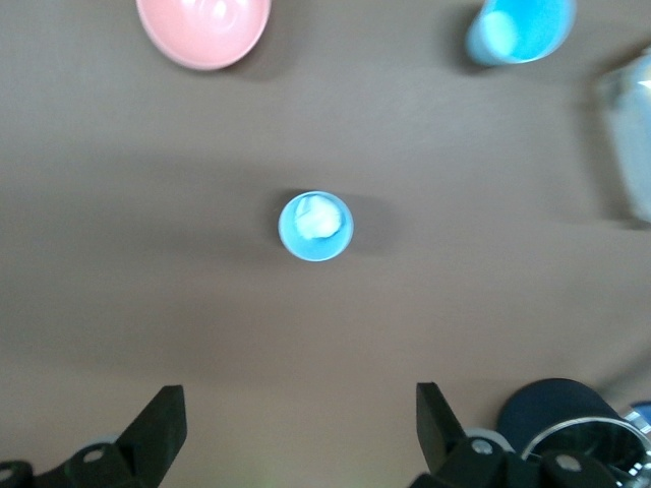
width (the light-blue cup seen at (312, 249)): 9.0 cm.
